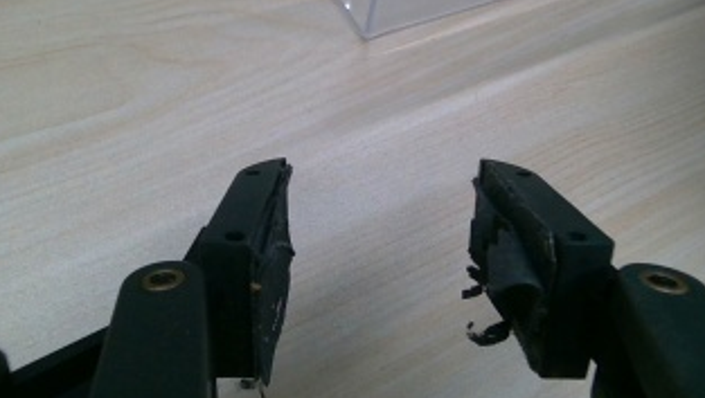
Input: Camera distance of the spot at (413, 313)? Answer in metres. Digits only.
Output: 0.134
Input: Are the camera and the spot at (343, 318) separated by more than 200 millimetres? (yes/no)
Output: No.
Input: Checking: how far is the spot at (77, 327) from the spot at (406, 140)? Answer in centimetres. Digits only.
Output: 10.7
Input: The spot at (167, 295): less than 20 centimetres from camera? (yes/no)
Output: Yes.
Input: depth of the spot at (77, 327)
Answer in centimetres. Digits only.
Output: 12.2
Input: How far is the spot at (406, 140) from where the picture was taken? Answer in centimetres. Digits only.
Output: 15.9
